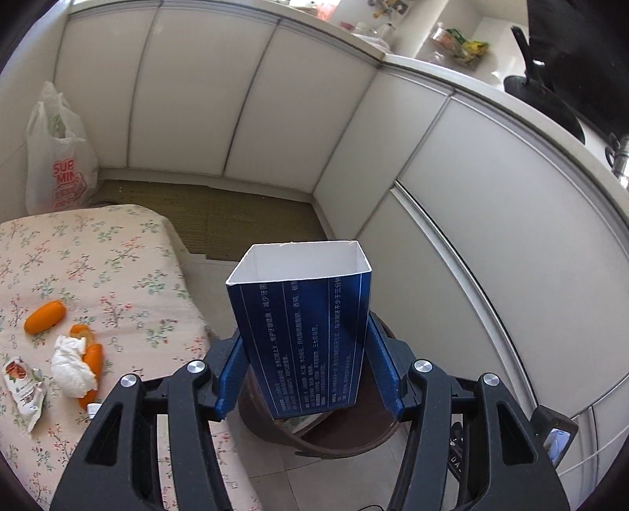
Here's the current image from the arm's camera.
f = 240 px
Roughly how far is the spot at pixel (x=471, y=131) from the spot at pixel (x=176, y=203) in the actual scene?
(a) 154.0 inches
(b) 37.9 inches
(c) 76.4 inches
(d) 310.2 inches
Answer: b
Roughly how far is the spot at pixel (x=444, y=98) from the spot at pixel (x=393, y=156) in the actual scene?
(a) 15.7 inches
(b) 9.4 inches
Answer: b
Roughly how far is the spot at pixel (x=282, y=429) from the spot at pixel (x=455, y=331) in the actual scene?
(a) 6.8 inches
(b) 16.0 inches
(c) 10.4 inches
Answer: b
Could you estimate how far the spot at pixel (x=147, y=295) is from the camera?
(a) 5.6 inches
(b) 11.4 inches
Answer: b
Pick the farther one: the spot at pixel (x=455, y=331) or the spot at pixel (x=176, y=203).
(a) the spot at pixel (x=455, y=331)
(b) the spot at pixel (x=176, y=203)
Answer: b
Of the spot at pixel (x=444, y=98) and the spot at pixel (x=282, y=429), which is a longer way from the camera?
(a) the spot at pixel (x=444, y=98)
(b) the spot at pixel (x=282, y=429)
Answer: a
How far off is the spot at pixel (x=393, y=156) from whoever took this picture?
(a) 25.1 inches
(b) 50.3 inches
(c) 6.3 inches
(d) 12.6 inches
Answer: a
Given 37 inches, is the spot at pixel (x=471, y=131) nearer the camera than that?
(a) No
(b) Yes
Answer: b
